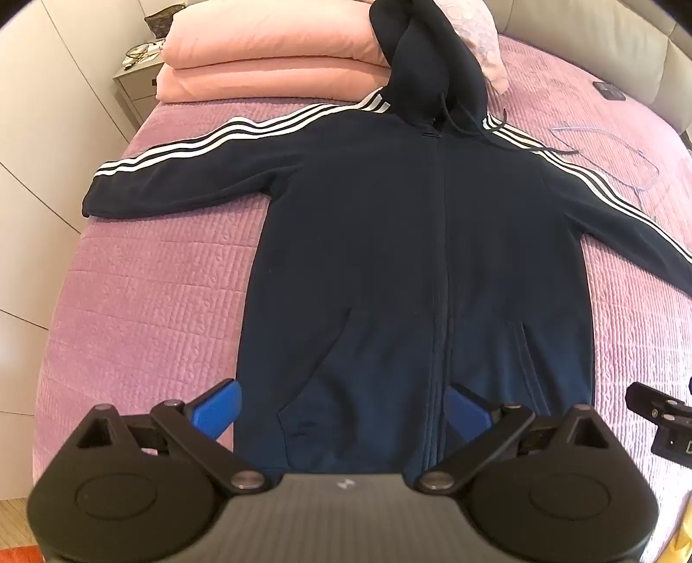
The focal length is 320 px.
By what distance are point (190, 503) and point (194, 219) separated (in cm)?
46.9

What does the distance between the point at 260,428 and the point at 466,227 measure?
14.49 inches

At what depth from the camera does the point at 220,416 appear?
4.22 inches

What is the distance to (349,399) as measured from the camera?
13.24 inches

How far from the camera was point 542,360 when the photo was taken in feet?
1.141

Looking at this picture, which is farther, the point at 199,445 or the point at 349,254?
the point at 349,254

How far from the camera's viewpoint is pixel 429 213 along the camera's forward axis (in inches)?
16.99

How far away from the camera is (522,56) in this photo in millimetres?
668

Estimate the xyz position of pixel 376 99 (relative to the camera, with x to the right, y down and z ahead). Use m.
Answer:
(0.053, -0.329, 0.516)

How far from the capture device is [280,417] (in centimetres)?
32.9

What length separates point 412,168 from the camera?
46.4 cm

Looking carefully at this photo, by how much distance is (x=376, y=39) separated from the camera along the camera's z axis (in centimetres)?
44.3

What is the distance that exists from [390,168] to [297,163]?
13.8cm

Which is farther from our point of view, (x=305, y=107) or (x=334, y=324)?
(x=305, y=107)

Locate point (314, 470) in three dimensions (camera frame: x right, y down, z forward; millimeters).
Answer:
(-35, 204, 308)

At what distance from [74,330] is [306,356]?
0.395 meters

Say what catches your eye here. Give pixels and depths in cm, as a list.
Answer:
- dark navy zip hoodie [389, 242]: 41.3 cm
- pink quilted bed [142, 303]: 39.6 cm
- nightstand [133, 86]: 102.2 cm

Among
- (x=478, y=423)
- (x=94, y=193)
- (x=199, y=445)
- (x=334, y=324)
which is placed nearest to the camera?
(x=199, y=445)
